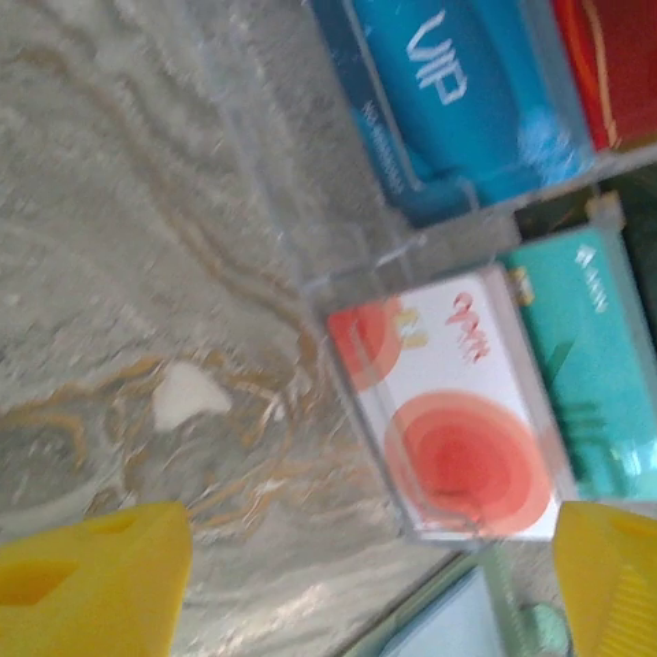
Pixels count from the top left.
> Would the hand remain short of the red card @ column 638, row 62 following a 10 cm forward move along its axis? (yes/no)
no
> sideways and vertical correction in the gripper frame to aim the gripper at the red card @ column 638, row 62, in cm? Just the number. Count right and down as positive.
6.7, -7.5
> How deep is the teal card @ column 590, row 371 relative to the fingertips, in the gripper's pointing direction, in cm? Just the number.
6.5
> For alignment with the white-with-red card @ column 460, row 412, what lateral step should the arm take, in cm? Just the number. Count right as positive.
2.6
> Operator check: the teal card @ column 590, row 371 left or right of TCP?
right
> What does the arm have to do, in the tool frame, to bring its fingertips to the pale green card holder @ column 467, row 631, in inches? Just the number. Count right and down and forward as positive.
1.4, 4.5, 2.4
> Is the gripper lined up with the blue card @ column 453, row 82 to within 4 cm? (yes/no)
no
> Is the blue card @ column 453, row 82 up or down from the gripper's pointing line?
up
